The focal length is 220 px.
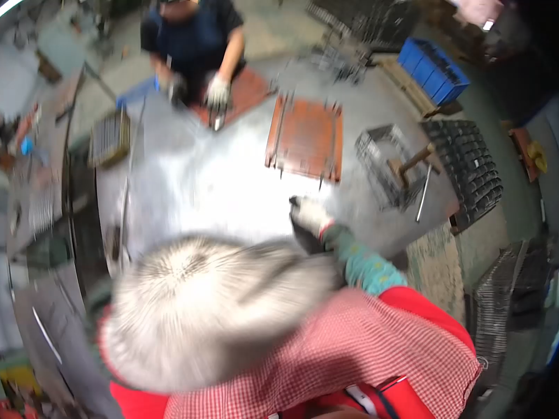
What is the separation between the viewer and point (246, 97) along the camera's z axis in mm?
716

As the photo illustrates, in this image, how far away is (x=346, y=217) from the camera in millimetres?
640

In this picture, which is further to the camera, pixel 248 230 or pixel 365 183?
pixel 365 183

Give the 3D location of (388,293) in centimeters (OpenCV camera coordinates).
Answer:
(18.3, 13.6, 30.3)

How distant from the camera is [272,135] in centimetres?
68.1

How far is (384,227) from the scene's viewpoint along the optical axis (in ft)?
2.103

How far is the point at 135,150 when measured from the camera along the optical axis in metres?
0.662

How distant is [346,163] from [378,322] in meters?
0.558

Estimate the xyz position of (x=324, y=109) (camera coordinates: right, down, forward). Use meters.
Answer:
(0.170, -0.360, 0.711)

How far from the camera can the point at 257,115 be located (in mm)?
706

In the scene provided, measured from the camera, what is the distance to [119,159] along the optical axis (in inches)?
24.60

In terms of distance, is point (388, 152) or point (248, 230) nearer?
point (248, 230)

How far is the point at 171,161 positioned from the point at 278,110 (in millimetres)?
413

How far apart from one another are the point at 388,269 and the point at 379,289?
0.164ft

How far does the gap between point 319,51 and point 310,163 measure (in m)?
0.628

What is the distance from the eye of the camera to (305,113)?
2.321ft

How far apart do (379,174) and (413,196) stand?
0.531 feet

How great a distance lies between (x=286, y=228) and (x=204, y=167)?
0.319 metres

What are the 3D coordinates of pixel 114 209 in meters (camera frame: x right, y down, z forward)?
(-0.585, -0.003, 0.602)

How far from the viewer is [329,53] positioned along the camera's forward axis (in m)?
0.797
